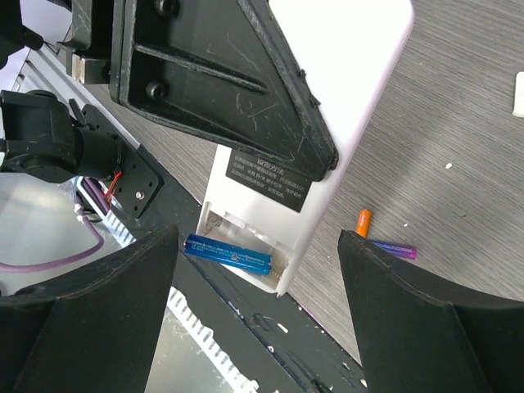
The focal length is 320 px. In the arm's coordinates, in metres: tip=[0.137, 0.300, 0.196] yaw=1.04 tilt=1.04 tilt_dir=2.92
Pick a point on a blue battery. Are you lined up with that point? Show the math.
Blue battery: pixel (214, 250)
Spot straight below the gripper: (257, 234)
Error right in the image: about -0.019 m
Error up in the image: about -0.008 m
Image right, in the arm's axes = (cos(yaw), sin(yaw)) = (cos(1.04), sin(1.04)) = (0.506, 0.862)
Image up, in the arm's axes = (-sin(yaw), cos(yaw)) = (-0.862, 0.506)
Move = error right * image right + error up * image up = -0.019 * (0.506, 0.862) + (-0.008) * (-0.862, 0.506) = (-0.003, -0.020) m
New position = tip + move = (0.137, 0.300) + (-0.003, -0.020) = (0.134, 0.280) m
Distance to move = sqrt((-0.003)^2 + (-0.020)^2) = 0.02022 m
Lined up (within 0.02 m)? 0.02022 >= 0.02, so no
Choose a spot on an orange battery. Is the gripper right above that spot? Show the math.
Orange battery: pixel (364, 219)
Spot straight below the gripper: (257, 234)
Error right in the image: about 0.018 m
Error up in the image: about 0.011 m
Image right, in the arm's axes = (cos(yaw), sin(yaw)) = (cos(1.04), sin(1.04)) = (0.506, 0.862)
Image up, in the arm's axes = (-sin(yaw), cos(yaw)) = (-0.862, 0.506)
Move = error right * image right + error up * image up = 0.018 * (0.506, 0.862) + 0.011 * (-0.862, 0.506) = (0.000, 0.021) m
New position = tip + move = (0.137, 0.300) + (0.000, 0.021) = (0.137, 0.321) m
Distance to move = sqrt(0.000^2 + 0.021^2) = 0.021 m
Lined up (within 0.02 m)? 0.021 >= 0.02, so no
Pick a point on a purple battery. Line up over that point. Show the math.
Purple battery: pixel (403, 251)
Spot straight below the gripper: (257, 234)
Error right in the image: about 0.050 m
Error up in the image: about -0.017 m
Image right, in the arm's axes = (cos(yaw), sin(yaw)) = (cos(1.04), sin(1.04)) = (0.506, 0.862)
Image up, in the arm's axes = (-sin(yaw), cos(yaw)) = (-0.862, 0.506)
Move = error right * image right + error up * image up = 0.050 * (0.506, 0.862) + (-0.017) * (-0.862, 0.506) = (0.040, 0.034) m
New position = tip + move = (0.137, 0.300) + (0.040, 0.034) = (0.177, 0.334) m
Distance to move = sqrt(0.040^2 + 0.034^2) = 0.052 m
Lined up before the move (within 0.02 m)? 0.052 >= 0.02, so no
